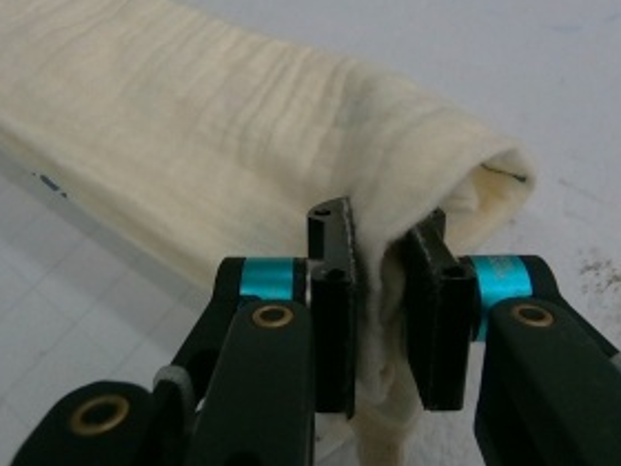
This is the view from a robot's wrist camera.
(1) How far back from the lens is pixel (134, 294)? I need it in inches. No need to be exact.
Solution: 5in
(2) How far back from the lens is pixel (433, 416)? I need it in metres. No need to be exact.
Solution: 0.09m
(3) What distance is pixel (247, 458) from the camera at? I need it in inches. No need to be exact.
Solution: 2in
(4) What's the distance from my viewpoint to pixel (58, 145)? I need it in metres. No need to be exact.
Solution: 0.15m
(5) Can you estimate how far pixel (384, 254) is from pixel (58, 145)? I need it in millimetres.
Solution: 110mm
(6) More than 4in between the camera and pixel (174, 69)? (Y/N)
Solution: Y
